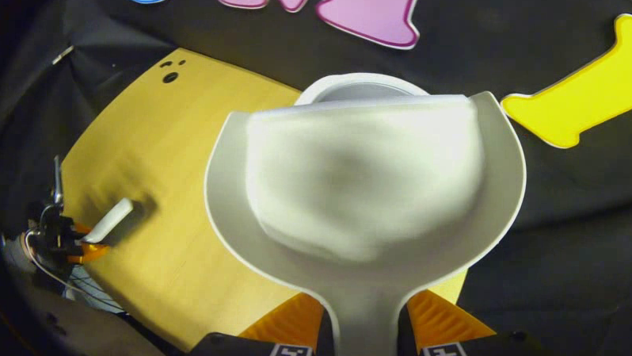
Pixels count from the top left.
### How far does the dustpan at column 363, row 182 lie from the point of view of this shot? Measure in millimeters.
175

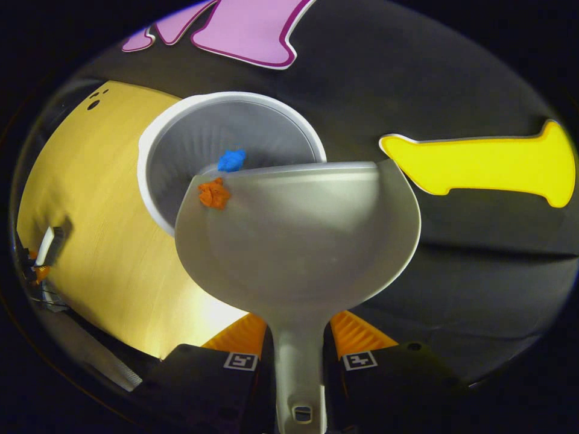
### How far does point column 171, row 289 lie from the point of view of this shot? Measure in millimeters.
346

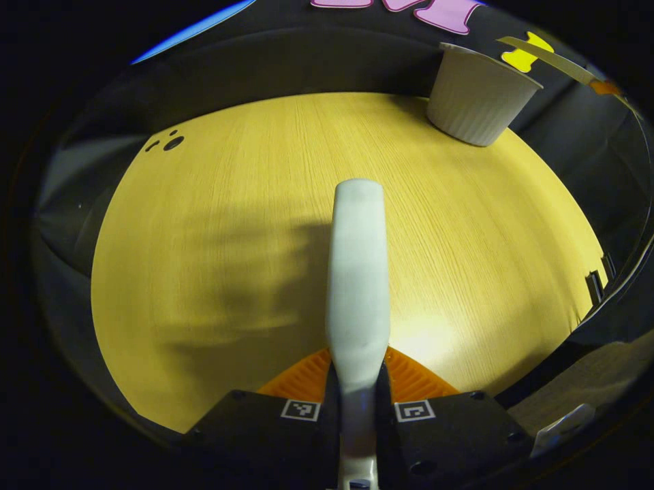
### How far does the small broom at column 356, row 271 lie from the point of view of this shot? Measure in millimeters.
110

